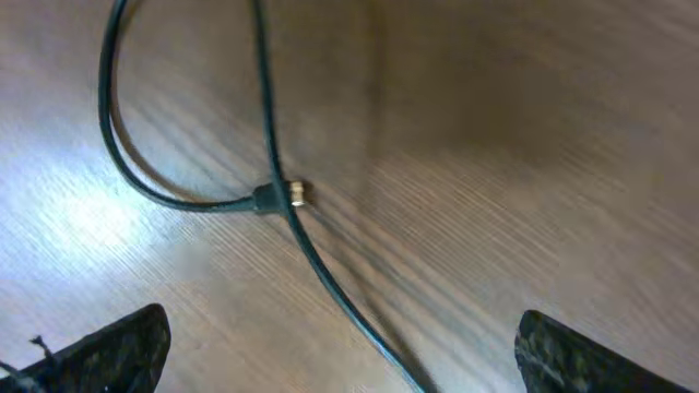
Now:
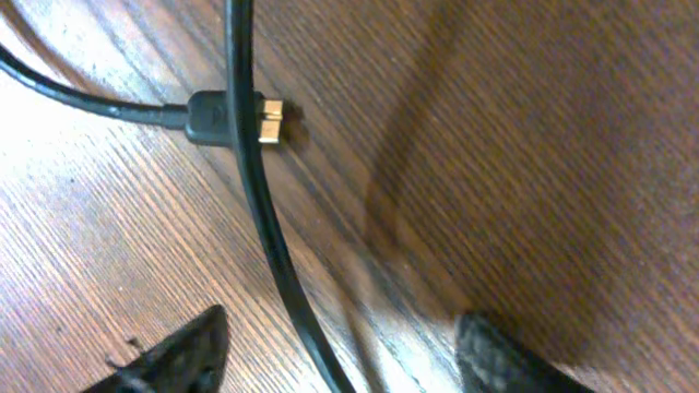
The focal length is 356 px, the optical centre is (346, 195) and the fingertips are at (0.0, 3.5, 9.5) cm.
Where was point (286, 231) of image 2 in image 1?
[319, 251]
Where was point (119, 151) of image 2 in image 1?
[217, 230]
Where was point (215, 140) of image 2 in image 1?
[270, 210]
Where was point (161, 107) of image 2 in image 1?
[237, 200]
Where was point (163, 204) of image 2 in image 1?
[247, 254]
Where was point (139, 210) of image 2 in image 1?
[233, 261]
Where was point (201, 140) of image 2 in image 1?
[262, 211]
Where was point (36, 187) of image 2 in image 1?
[171, 261]
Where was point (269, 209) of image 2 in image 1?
[306, 239]
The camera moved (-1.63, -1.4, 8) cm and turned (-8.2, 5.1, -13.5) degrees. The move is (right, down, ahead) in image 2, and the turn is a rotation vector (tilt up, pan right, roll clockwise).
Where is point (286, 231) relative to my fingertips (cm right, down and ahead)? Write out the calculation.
In image 1: (319, 251)
Lens distortion: small
With the camera's turn undone = (319, 251) rotated by (8.2, -5.1, 13.5) degrees = (281, 189)
Disparity in y = 189 - 231 = -42 px
Pixels from centre = 189 - 195 = -6 px
Depth = (focal length · move down - pixels from centre · move ahead) / disparity = (356 · (-1.4) - (-6) · 8) / (-42) = (-498.4 - (-48)) / (-42) = -450.4 / (-42) = 10.7 cm
Right of the camera = (x - centre x) · depth / focal length = (286 - 346) · 10.7 / 356 = -1.8 cm
Down from the camera = (y - centre y) · depth / focal length = (231 - 195) · 10.7 / 356 = 1.1 cm
From the fingertips = (right, down, depth) - fingertips = (-1.8, 1.1, 10.7) - (0.0, 3.5, 9.5) = (-1.8, -2.4, 1.2) cm
Between the fingers? no
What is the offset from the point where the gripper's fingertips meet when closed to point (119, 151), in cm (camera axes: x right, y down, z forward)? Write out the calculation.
In image 1: (217, 230)
Lens distortion: small
With the camera's turn undone = (217, 230) rotated by (8.2, -5.1, 13.5) degrees = (181, 144)
Disparity in x = 181 - 119 = 62 px
Pixels from centre = 181 - 346 = -165 px
Depth = (focal length · move right - pixels from centre · move ahead) / disparity = (356 · (-1.63) - (-165) · 8) / 62 = (-580.28 - (-1320)) / 62 = 739.72 / 62 = 11.9 cm
Right of the camera = (x - centre x) · depth / focal length = (119 - 346) · 11.9 / 356 = -7.6 cm
Down from the camera = (y - centre y) · depth / focal length = (151 - 195) · 11.9 / 356 = -1.5 cm
From the fingertips = (right, down, depth) - fingertips = (-7.6, -1.5, 11.9) - (0.0, 3.5, 9.5) = (-7.6, -5.0, 2.4) cm
Between the fingers? no
